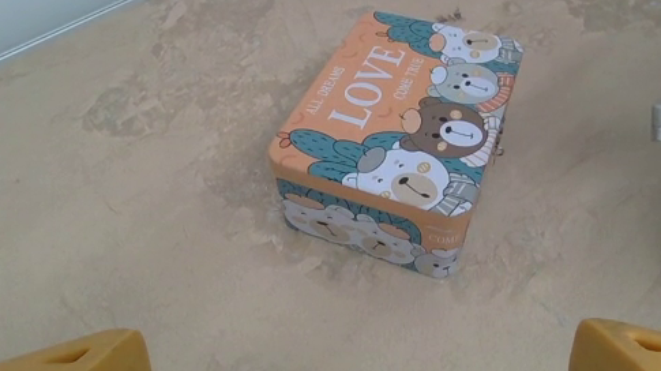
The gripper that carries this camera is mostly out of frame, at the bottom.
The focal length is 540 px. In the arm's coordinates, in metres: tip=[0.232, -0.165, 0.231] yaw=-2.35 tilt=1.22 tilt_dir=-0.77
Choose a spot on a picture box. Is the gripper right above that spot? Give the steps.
Picture box: pixel (390, 134)
Spot straight below the gripper: below the image
Gap right in the image: about 0.014 m
Gap up in the image: about 0.204 m
Image right, in the arm's axes = (cos(yaw), sin(yaw)) = (cos(-2.35), sin(-2.35)) = (-0.703, -0.711)
Image up, in the arm's axes = (-sin(yaw), cos(yaw)) = (0.711, -0.703)
Move = gap right * image right + gap up * image up = 0.014 * (-0.703, -0.711) + 0.204 * (0.711, -0.703) = (0.135, -0.153) m
New position = tip + move = (0.232, -0.165) + (0.135, -0.153) = (0.367, -0.318) m
Length of the move = sqrt(0.135^2 + (-0.153)^2) = 0.204 m
Lined up (within 0.02 m)? 0.204 >= 0.02, so no
